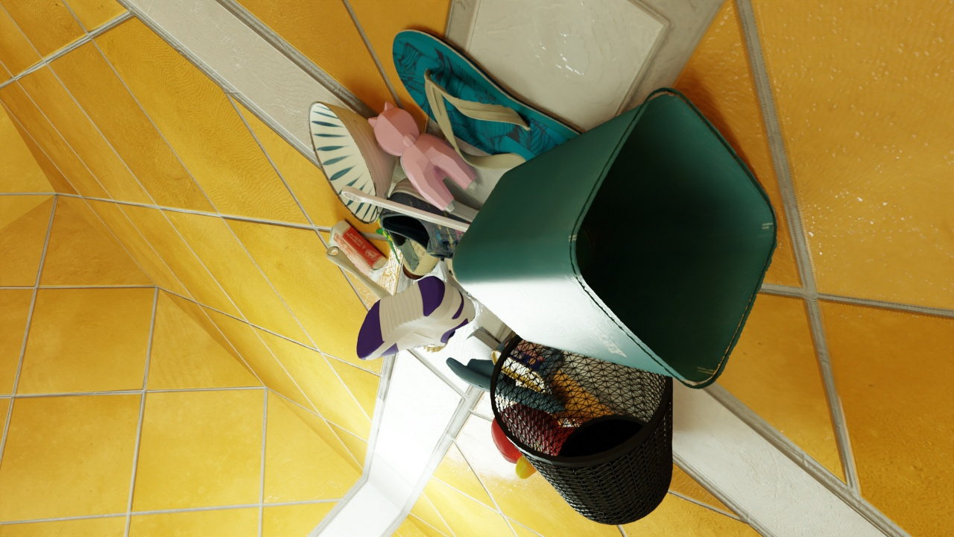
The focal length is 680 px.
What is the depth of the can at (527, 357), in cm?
104.1
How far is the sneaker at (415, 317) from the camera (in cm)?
113.8
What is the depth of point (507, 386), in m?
1.114
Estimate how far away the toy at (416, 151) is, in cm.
83.9
